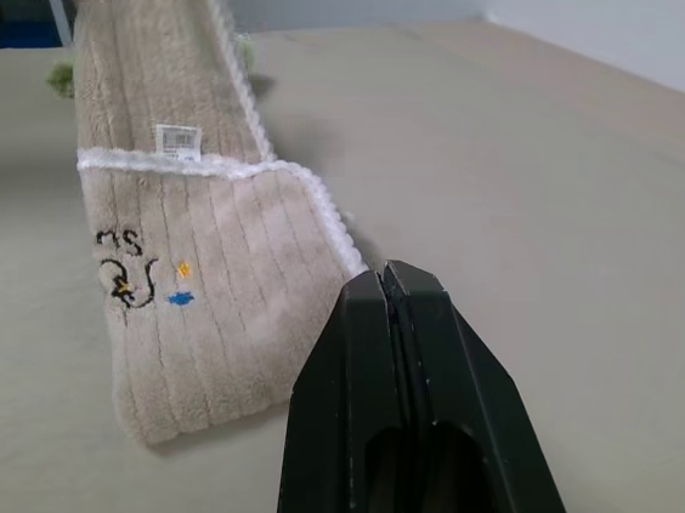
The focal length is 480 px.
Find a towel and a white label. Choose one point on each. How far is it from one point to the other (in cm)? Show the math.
Towel: at (163, 188), depth ≈ 25.2 cm
White label: at (168, 144), depth ≈ 26.2 cm
Gap across the image ≈ 2.5 cm
Depth gap = 26.2 − 25.2 = 1.0 cm
Distance = √(gap across the image² + depth gap²) = √(2.5² + 1.0²) = 2.7 cm
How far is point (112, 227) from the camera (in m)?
0.230
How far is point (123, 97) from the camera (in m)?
0.253
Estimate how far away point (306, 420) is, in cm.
6.1
